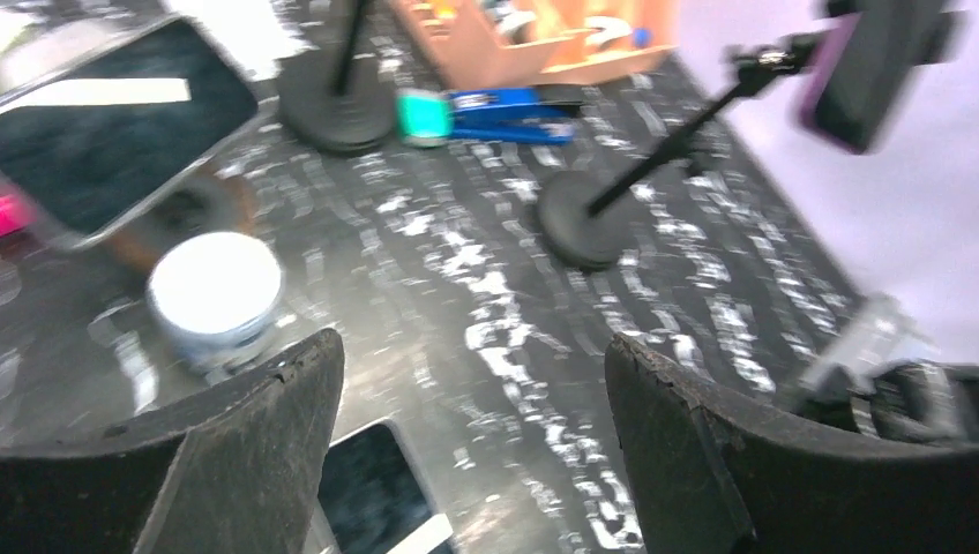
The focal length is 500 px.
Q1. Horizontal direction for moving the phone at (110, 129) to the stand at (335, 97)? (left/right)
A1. right

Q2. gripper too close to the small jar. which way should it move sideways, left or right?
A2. right

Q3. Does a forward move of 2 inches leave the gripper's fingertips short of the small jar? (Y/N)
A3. Y

